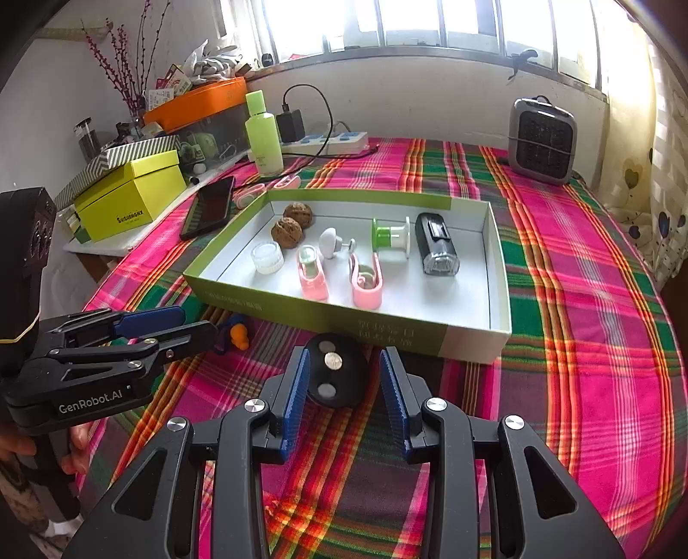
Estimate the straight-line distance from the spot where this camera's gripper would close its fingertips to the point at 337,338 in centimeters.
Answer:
3.1

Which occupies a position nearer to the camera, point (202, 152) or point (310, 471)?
point (310, 471)

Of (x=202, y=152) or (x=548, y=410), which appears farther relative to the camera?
(x=202, y=152)

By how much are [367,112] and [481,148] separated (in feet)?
0.94

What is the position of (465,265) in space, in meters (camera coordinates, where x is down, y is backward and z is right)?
(-0.020, -0.206, 0.105)

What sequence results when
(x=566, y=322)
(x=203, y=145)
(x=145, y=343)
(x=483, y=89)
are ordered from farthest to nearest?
1. (x=203, y=145)
2. (x=483, y=89)
3. (x=566, y=322)
4. (x=145, y=343)

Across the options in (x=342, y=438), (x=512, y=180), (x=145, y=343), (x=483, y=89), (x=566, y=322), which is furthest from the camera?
(x=483, y=89)

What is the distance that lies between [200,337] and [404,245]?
16.5 centimetres

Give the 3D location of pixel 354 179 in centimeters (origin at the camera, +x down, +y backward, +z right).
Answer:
(-15.4, -35.1, 1.8)

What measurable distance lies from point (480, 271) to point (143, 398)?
0.791ft

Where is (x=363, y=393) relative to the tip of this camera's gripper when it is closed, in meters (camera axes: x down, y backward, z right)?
(0.024, -0.015, 0.011)

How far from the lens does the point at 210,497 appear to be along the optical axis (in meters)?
0.11

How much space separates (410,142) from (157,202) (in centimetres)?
52.1

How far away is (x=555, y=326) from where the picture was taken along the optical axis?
0.15 meters

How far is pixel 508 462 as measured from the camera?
50 millimetres

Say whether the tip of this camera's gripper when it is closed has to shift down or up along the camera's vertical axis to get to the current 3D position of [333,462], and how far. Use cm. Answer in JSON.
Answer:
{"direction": "down", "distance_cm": 5.8}

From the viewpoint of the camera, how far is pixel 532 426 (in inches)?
4.36

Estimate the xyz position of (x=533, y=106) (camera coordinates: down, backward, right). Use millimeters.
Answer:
(-272, -244, 288)

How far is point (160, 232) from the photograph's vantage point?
352 millimetres

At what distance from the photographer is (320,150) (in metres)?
0.42

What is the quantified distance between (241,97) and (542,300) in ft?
2.39

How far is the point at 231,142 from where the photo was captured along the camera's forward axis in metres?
0.57

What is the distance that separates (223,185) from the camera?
0.39 metres

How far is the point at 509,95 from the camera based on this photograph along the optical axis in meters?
0.38

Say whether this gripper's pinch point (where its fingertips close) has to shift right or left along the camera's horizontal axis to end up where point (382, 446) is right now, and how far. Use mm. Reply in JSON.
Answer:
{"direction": "right", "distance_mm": 21}

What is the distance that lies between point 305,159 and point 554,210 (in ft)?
1.40

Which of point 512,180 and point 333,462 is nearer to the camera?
point 333,462
